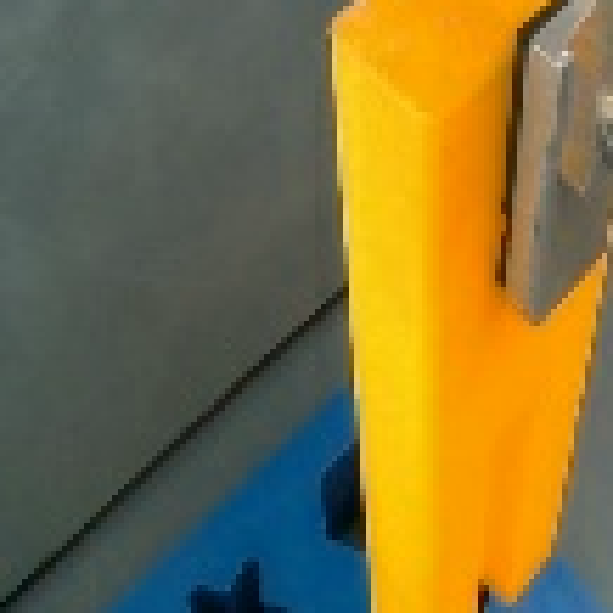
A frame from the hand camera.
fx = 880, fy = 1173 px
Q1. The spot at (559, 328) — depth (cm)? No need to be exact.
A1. 17 centimeters, roughly.

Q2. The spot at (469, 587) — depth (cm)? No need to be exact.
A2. 20 centimeters, roughly.

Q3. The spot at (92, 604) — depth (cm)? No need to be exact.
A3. 43 centimeters, roughly.

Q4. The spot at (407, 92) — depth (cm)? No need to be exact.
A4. 11 centimeters, roughly.

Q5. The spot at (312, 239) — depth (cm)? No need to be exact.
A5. 49 centimeters, roughly.

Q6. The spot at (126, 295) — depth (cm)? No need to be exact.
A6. 45 centimeters, roughly.

